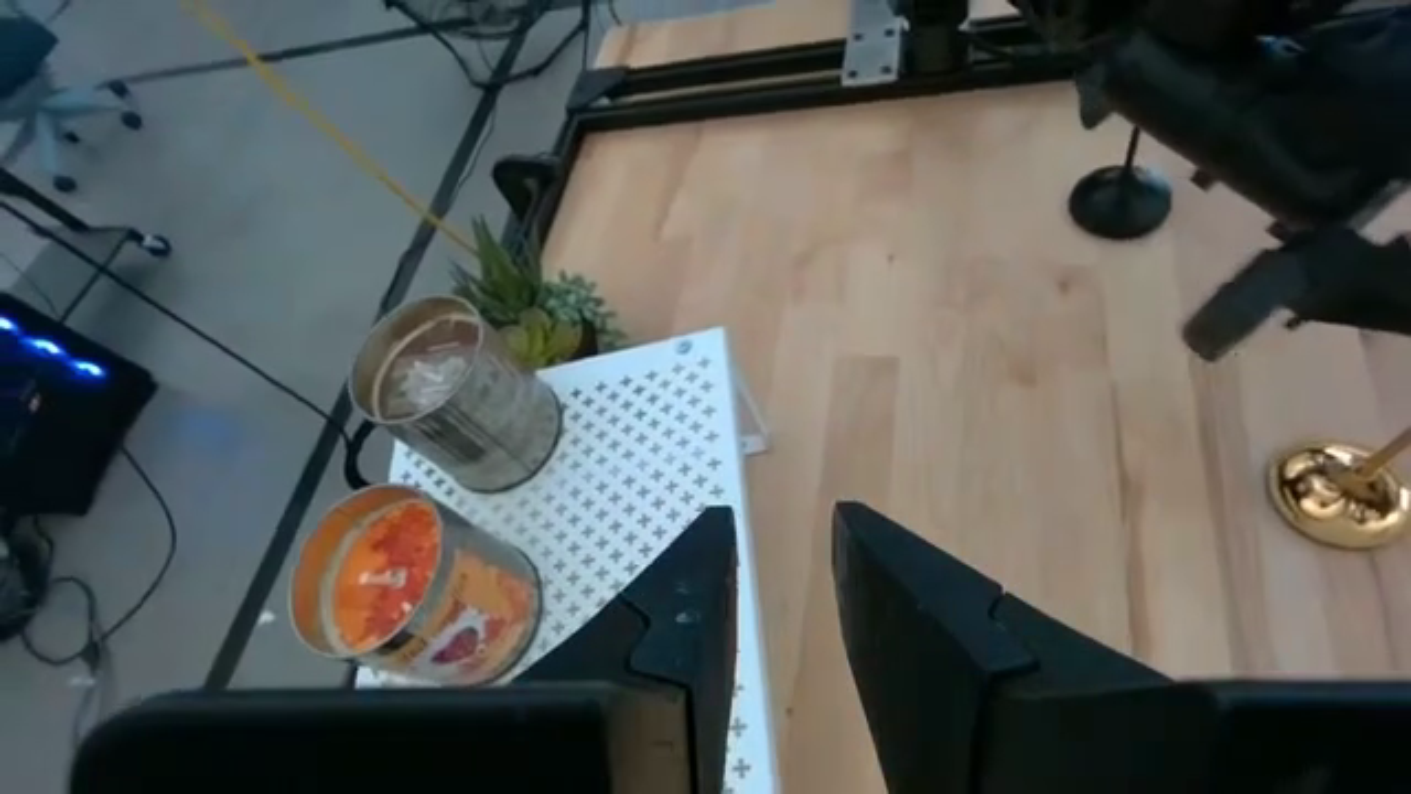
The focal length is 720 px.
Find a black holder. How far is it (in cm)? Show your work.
Position in the image: (1123, 204)
Endpoints: (1101, 170), (1155, 228)
Apparent size = sqrt((1155 - 1101)**2 + (228 - 170)**2) = 79 px
True size ~ 6.2 cm
Depth = focal length * true size / apparent size = 720 * 6.2 / 79 = 56.5 cm
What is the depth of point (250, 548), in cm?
176.2
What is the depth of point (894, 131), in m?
0.65
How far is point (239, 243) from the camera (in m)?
2.41
